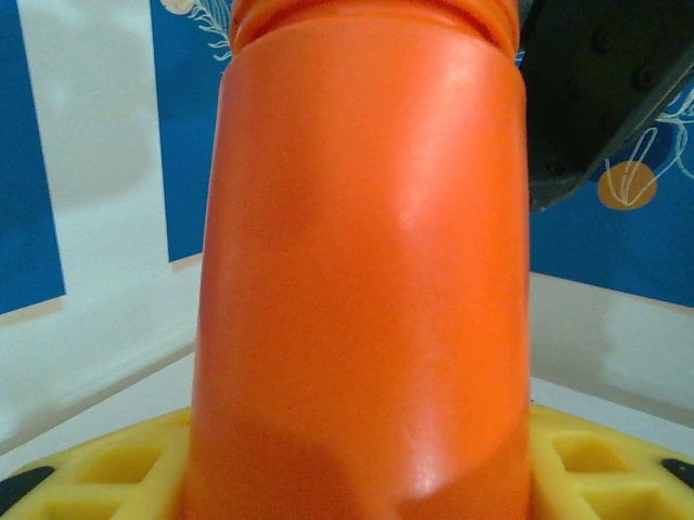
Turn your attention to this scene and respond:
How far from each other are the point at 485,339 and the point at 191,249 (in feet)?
1.802

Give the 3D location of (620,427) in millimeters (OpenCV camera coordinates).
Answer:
(312, 192, 482)

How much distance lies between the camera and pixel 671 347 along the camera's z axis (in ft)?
1.728

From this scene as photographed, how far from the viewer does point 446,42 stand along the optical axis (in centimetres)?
5.7

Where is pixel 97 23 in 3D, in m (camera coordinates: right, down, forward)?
(-0.237, -0.224, 0.400)

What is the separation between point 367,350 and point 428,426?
0.012m

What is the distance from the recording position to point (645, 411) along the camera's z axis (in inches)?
21.68

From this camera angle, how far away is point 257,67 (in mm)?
60

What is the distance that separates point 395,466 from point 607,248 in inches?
23.14

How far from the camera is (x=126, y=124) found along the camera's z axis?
0.445 m

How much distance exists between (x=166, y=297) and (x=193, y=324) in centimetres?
6.7

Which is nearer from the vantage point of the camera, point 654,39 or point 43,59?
point 654,39

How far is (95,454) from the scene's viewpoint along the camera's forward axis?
2.53 inches

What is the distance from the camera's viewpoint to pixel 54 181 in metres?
0.396

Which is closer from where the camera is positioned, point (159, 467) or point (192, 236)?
point (159, 467)

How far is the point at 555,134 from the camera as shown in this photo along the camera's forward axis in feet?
0.445

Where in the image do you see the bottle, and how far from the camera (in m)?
(363,271), 0.053 m

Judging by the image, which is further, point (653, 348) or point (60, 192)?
point (653, 348)
